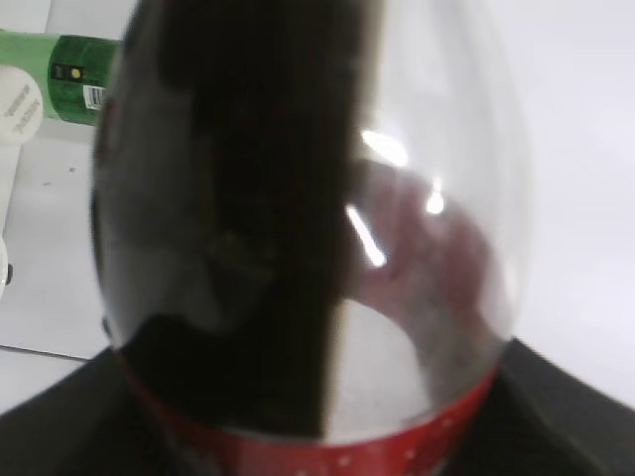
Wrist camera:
Pixel (599,317) sits 440 millimetres from the camera.
Pixel (1,367) sits 402 millimetres from the camera.
Pixel (51,226) sits 428 millimetres from the camera.
Pixel (570,38) sits 421 millimetres from the camera.
Pixel (558,242) sits 437 millimetres from the camera.
Pixel (564,171) sits 430 millimetres from the camera.
The estimated depth of pixel (572,249) from the camera is 436 millimetres.
The segment joining pixel (1,367) and pixel (558,242) has a length of 485 millimetres.
